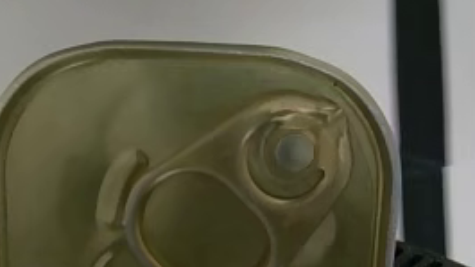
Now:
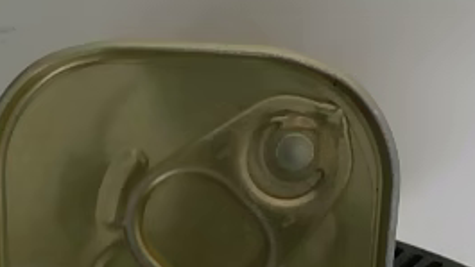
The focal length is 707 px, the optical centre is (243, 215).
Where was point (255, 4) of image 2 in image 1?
out of view
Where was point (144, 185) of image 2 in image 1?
moved
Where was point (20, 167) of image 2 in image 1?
moved
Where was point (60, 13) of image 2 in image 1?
out of view
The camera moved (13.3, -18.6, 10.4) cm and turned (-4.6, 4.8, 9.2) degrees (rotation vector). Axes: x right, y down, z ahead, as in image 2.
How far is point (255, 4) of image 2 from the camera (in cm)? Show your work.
In image 1: out of view, so can't triangulate
Estimated depth ≈ 15.0 cm
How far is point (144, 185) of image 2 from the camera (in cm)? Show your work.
In image 1: it moved, so can't triangulate
Estimated depth ≈ 8.8 cm
